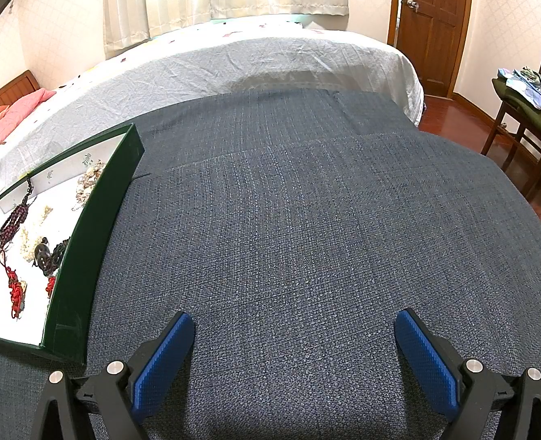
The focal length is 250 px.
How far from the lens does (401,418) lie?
7.0 cm

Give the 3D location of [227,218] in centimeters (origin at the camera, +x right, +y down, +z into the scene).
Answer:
(-2.8, -0.1, 15.9)

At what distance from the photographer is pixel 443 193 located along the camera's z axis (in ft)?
0.517

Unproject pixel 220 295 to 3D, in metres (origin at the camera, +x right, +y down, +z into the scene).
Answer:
(-0.026, 0.038, 0.122)

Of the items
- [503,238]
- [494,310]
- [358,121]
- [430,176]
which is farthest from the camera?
[358,121]

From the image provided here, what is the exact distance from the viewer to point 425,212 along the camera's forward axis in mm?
146

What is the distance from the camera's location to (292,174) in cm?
18.4

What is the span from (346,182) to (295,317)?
0.105 m

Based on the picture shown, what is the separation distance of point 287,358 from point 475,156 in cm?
26.1

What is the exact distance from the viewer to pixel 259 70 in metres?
0.336

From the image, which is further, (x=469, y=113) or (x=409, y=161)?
(x=469, y=113)

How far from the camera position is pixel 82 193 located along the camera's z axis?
0.621ft

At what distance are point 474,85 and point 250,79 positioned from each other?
91.15 inches

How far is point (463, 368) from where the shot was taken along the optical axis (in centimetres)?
5.0

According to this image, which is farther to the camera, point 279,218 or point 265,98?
point 265,98

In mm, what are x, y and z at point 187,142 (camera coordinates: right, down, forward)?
(-88, -83, 246)

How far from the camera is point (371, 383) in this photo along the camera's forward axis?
85mm

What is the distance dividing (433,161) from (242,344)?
0.210 m

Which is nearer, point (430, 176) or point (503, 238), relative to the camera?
point (503, 238)

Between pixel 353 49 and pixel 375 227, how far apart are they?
342 millimetres

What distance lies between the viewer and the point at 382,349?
94 mm

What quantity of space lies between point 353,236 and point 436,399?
0.330 feet

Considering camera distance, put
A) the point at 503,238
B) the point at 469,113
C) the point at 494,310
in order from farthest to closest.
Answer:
the point at 469,113, the point at 503,238, the point at 494,310
